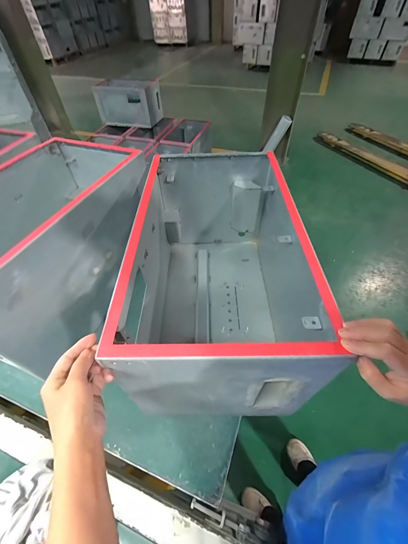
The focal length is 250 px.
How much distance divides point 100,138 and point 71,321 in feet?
7.486

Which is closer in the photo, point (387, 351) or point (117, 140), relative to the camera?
point (387, 351)

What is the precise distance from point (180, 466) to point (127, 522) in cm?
11.1

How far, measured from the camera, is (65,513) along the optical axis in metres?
0.198

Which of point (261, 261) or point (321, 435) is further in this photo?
point (321, 435)

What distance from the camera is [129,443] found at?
1.633 ft

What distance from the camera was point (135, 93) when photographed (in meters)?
2.133

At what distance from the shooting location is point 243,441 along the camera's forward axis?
106.1 centimetres

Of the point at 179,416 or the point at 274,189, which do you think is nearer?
the point at 179,416

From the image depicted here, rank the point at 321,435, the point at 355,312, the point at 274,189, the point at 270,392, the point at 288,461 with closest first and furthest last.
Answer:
the point at 270,392, the point at 274,189, the point at 288,461, the point at 321,435, the point at 355,312

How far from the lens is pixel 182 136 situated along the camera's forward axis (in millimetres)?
2492

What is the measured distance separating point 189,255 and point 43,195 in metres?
0.480

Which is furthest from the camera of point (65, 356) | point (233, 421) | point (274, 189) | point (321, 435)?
point (321, 435)

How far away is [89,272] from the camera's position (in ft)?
1.931

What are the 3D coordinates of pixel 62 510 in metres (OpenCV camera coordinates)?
(-0.114, 0.193, 0.199)

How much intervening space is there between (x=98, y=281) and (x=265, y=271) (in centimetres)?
47.2

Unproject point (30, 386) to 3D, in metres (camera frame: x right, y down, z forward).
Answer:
(-0.403, 0.266, 0.575)

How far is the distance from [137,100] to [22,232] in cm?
200.5

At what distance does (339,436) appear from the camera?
117.1 centimetres

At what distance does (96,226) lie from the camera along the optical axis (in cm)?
56.8

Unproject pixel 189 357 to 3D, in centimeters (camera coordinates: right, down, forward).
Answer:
(-1.6, 9.9, 28.6)

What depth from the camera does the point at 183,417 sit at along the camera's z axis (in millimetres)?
517

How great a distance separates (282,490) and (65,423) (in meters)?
1.129
